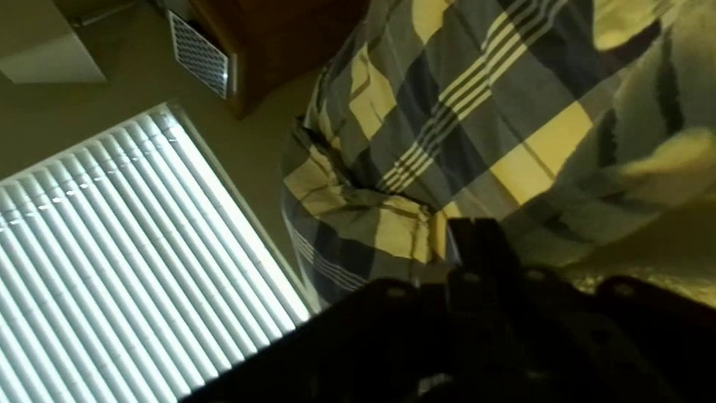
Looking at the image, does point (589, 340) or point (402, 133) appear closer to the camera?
point (589, 340)

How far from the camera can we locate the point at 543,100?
44.2 cm

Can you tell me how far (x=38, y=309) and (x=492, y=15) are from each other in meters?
1.38

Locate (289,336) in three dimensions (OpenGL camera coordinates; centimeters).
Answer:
(-1.3, -2.6, -10.5)

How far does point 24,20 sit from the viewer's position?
4.874 ft

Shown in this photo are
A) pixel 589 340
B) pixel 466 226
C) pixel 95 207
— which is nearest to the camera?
pixel 589 340

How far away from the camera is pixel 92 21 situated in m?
1.67

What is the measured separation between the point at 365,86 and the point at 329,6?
851 millimetres

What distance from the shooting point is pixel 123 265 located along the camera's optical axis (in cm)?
147.1

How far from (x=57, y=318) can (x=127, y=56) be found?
2.603 feet

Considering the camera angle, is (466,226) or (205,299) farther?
(205,299)

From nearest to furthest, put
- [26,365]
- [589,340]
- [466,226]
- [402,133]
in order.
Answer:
[589,340] → [466,226] → [402,133] → [26,365]

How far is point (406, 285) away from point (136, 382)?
1453 mm

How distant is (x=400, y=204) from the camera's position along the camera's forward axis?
782mm

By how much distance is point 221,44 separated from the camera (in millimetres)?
1405

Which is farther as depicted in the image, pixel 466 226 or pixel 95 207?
pixel 95 207

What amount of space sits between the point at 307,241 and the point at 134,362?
76.4 cm

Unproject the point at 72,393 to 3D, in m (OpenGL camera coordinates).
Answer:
(-0.687, -0.463, -1.347)

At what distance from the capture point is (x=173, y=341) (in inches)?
56.43

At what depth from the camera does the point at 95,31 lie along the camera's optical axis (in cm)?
166.8

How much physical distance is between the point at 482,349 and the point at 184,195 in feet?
5.19

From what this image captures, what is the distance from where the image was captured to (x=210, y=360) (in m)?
1.44

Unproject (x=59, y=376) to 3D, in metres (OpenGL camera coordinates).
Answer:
(-0.721, -0.422, -1.353)
